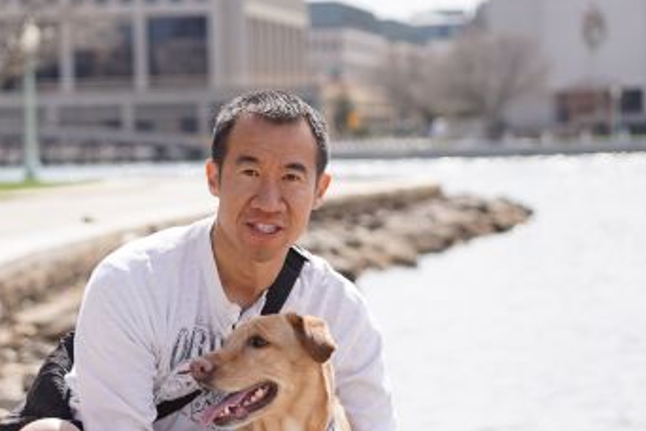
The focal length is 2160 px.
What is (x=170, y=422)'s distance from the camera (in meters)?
5.16

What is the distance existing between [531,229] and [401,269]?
12408 millimetres

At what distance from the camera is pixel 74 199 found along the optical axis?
4540 cm

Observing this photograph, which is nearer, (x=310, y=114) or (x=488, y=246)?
(x=310, y=114)

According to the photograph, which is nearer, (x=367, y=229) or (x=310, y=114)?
(x=310, y=114)

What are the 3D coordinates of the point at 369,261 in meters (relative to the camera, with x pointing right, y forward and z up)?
(0.79, 36.97, -0.79)

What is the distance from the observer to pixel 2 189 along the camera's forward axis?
5163cm

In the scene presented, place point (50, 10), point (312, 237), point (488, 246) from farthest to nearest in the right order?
1. point (50, 10)
2. point (488, 246)
3. point (312, 237)

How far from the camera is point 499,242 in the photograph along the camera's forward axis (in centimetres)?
4549

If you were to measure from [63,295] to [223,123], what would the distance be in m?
17.8

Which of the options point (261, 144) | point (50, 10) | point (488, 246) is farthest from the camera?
point (50, 10)

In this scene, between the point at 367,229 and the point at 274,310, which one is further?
the point at 367,229

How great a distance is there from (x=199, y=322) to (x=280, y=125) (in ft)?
1.69

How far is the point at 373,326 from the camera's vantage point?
5211 millimetres

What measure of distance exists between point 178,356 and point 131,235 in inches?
867

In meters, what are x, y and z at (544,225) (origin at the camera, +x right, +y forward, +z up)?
(5.25, 51.14, -0.25)

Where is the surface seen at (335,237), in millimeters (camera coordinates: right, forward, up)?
(216, 38009, -383)

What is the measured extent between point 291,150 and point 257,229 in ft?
0.65

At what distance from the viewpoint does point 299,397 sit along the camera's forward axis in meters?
4.57

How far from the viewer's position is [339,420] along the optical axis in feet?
16.0

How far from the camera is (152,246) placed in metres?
5.15

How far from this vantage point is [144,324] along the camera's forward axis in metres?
5.03

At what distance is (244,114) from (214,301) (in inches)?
17.9
